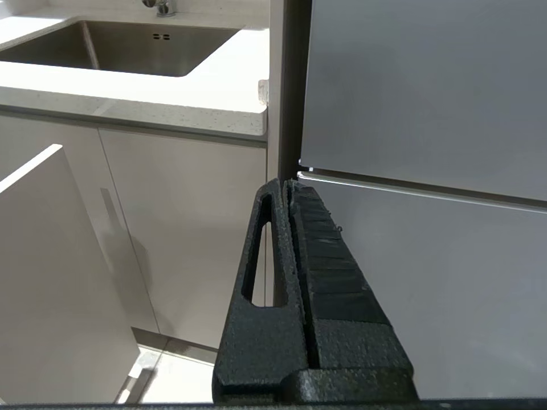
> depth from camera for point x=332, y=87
17.1 inches.
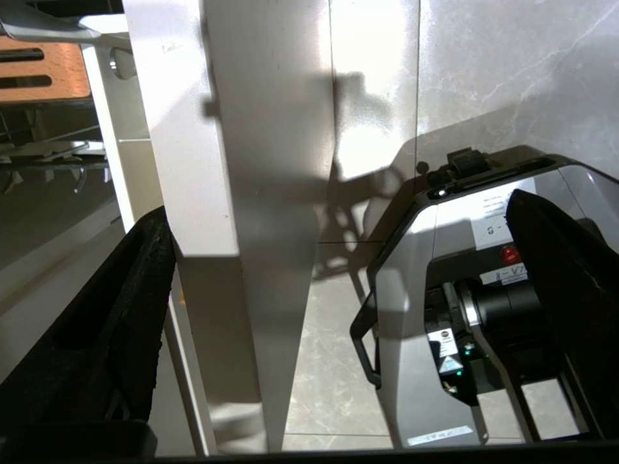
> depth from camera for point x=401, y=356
30.5 inches.
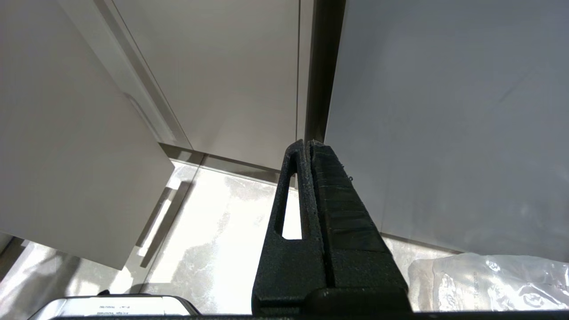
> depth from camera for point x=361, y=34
11.8 inches.
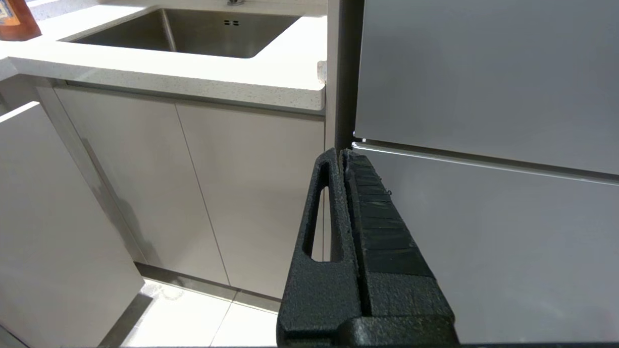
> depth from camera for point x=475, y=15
14.2 inches.
